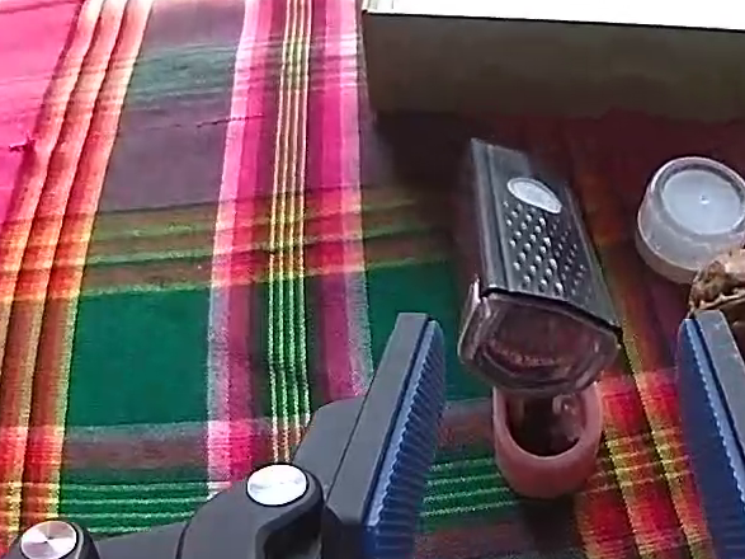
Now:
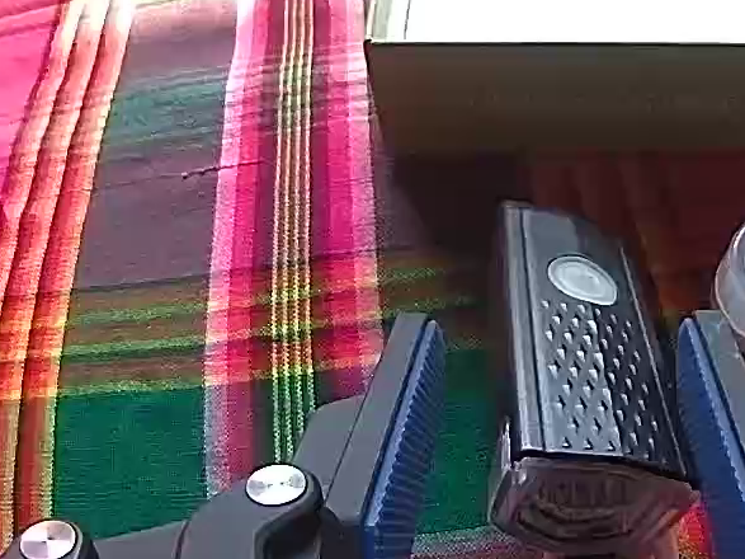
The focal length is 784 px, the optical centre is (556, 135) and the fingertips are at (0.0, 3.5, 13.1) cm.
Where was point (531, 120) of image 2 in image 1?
[495, 84]
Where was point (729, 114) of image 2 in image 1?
[657, 85]
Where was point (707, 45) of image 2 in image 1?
[639, 25]
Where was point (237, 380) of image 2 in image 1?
[239, 283]
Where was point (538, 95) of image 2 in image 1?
[500, 63]
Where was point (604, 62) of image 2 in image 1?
[555, 37]
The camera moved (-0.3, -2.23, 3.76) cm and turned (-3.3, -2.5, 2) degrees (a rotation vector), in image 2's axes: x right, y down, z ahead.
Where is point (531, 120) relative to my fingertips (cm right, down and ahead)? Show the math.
Match in image 1: (495, 84)
Lens distortion: small
Without the rotation = (495, 84) rotated by (3.3, 2.5, -2) degrees = (527, 40)
Shift in y = 40 - 120 = -80 px
Pixels from centre = 40 - 135 = -95 px
Depth = (focal length * move down - pixels from centre * move ahead) / shift = (784 * (-2.23) - (-95) * 3.76) / (-80) = (-1748.32 - (-357.2)) / (-80) = -1391.12 / (-80) = 17.4 cm
Right of the camera = (x - centre x) * depth / focal length = (531 - 556) * 17.4 / 784 = -0.6 cm
Down from the camera = (y - centre y) * depth / focal length = (120 - 135) * 17.4 / 784 = -0.3 cm
From the fingertips = (right, down, depth) - fingertips = (-0.6, -0.3, 17.4) - (0.0, 3.5, 13.1) = (-0.6, -3.8, 4.3) cm
Is that point where the fingertips would close? no
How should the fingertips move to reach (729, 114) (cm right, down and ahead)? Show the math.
Match in image 1: (657, 85)
Lens distortion: small
Without the rotation = (657, 85) rotated by (3.3, 2.5, -2) degrees = (690, 35)
Shift in y = 35 - 114 = -79 px
Pixels from centre = 35 - 135 = -100 px
Depth = (focal length * move down - pixels from centre * move ahead) / shift = (784 * (-2.23) - (-100) * 3.76) / (-79) = (-1748.32 - (-376)) / (-79) = -1372.32 / (-79) = 17.4 cm
Right of the camera = (x - centre x) * depth / focal length = (729 - 556) * 17.4 / 784 = 3.8 cm
Down from the camera = (y - centre y) * depth / focal length = (114 - 135) * 17.4 / 784 = -0.5 cm
From the fingertips = (right, down, depth) - fingertips = (3.8, -0.5, 17.4) - (0.0, 3.5, 13.1) = (3.8, -4.0, 4.3) cm
Is that point where the fingertips would close? no
